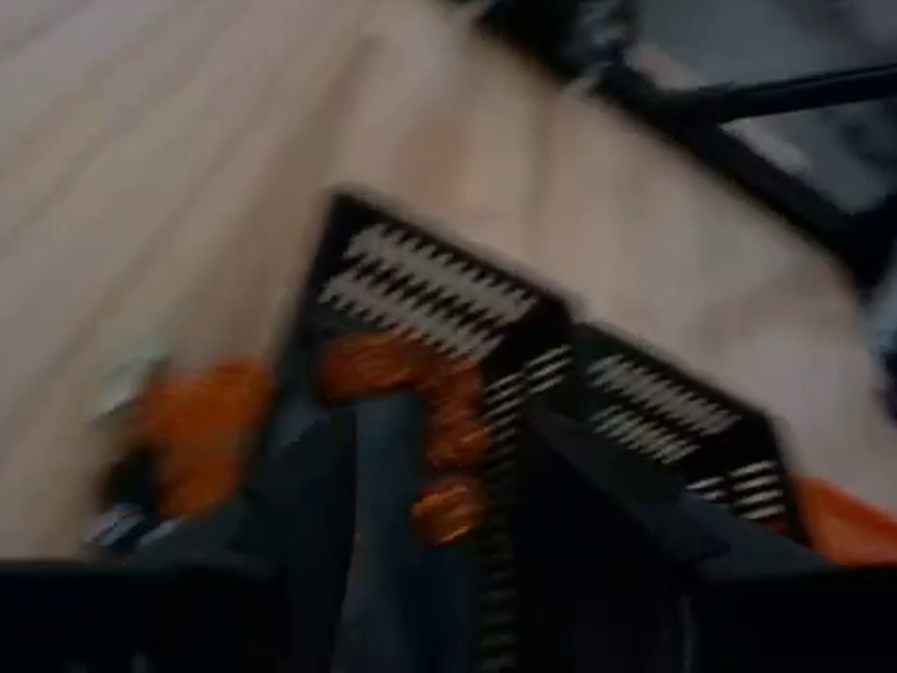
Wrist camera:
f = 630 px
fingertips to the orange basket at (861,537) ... 273 millimeters
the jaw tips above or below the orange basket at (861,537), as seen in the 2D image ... above
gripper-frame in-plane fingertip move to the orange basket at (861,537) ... 200 millimeters right / 128 millimeters down
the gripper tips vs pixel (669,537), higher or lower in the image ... higher
